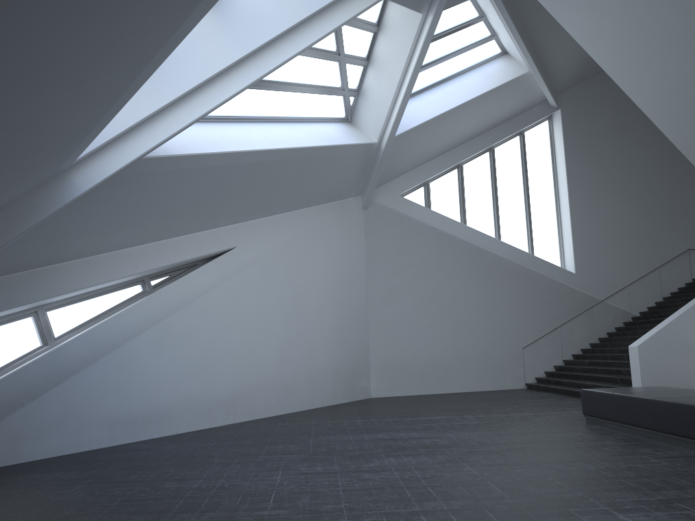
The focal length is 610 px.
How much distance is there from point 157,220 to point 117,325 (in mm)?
2018

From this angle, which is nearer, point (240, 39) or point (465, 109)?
point (240, 39)

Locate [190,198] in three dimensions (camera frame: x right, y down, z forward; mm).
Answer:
(-2902, -1144, 11215)

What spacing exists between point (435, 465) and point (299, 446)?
2.50 metres

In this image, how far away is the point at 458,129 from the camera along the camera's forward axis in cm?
1900

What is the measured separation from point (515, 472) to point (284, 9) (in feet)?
25.5

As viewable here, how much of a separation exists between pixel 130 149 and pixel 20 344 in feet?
11.3

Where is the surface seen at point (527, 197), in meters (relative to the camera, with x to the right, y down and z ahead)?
(6.23, -2.17, 21.05)

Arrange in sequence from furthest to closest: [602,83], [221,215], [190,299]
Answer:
[602,83]
[221,215]
[190,299]

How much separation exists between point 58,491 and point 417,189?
49.7 ft

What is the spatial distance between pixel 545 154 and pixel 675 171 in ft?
17.6

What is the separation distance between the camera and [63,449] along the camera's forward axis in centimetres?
884

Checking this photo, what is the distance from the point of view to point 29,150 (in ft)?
17.2

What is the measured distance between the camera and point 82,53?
3.49 m

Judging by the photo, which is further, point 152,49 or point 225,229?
point 225,229

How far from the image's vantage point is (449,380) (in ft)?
60.6

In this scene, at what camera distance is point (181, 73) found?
899 centimetres

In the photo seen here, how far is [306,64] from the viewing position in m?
13.4

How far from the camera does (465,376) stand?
1868 cm

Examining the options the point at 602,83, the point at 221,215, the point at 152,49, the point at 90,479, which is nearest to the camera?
the point at 152,49

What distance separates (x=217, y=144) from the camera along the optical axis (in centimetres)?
1124

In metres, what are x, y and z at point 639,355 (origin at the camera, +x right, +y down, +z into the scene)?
(6.10, 1.98, 12.67)

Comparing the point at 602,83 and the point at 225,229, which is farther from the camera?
the point at 602,83
